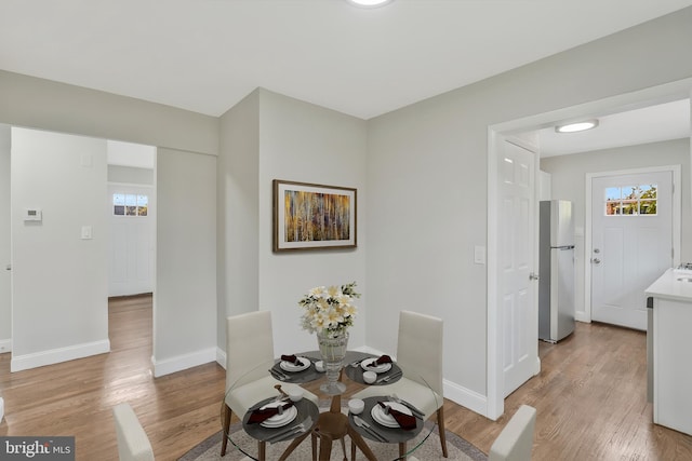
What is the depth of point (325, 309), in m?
1.600
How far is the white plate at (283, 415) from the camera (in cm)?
134.1
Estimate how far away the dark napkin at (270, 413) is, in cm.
135.4
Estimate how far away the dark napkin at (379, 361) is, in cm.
181.9
